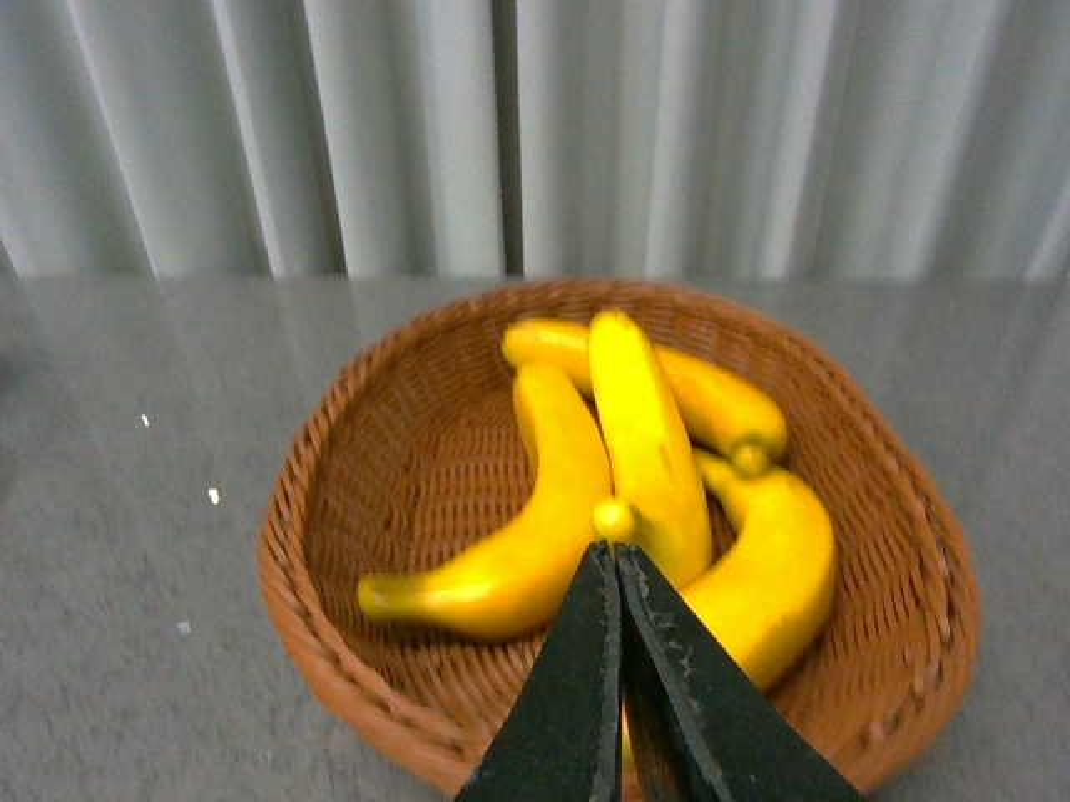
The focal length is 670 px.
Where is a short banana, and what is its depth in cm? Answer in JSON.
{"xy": [504, 585], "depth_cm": 25.2}
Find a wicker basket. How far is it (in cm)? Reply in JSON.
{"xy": [407, 466], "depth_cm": 34.8}
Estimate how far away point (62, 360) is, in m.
0.49
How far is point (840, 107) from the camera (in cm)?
56.7
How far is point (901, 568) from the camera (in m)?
0.23
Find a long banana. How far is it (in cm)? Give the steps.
Pixel: (652, 460)
Opposite edges: (609, 457), (685, 436)
Apparent size = √((685 − 609)² + (457 − 436)²) = 79 px
Real size ≈ 3.6 cm
Depth = focal length × real size ÷ apparent size = 670 × 3.6 ÷ 79 = 30.5 cm
